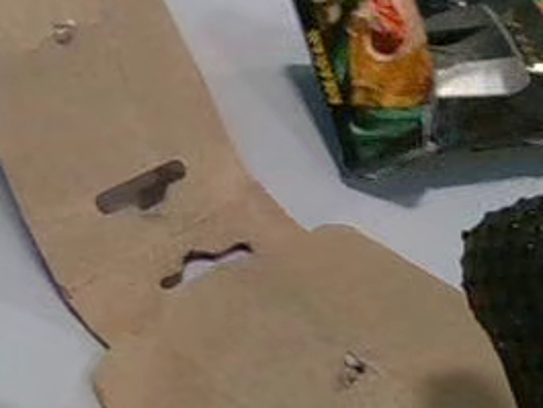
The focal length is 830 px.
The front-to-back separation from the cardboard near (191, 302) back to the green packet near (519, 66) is 0.026 m.
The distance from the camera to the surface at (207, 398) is 0.134 m.
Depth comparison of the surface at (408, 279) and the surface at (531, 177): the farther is the surface at (531, 177).
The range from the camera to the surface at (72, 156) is 0.154 m.
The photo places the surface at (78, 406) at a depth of 0.133 m.
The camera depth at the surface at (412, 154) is 0.170 m.
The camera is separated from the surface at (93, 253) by 0.151 m.
